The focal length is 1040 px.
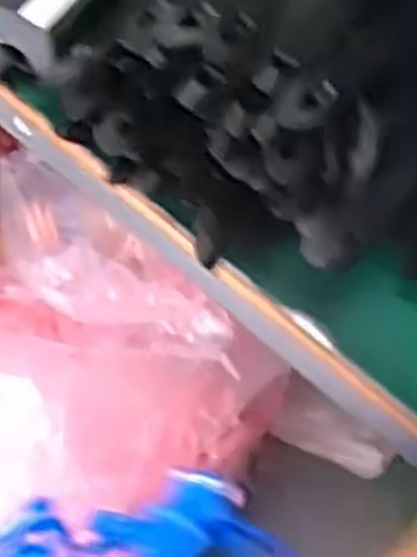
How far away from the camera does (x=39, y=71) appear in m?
0.441

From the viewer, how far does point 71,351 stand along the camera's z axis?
31.64 inches

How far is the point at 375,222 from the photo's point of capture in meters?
0.394

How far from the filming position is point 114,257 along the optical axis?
2.727 ft

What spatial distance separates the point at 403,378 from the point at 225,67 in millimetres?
134

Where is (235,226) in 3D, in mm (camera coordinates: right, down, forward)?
(11, -20, 415)

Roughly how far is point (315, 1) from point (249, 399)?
0.512 m

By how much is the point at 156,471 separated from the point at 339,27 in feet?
1.762

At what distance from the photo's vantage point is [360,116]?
379mm

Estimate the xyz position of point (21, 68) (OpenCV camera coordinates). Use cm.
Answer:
(-8.1, -9.0, 44.7)

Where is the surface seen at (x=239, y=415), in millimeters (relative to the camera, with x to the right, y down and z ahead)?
(26, 114, 862)

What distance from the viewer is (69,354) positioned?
80.3 centimetres

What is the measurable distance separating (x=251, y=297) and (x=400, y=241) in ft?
0.197

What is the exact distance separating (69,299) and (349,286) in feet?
1.267

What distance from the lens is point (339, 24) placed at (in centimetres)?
38.7

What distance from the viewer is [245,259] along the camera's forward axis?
0.417 metres

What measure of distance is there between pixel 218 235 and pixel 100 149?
0.063m

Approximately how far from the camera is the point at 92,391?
0.815 m
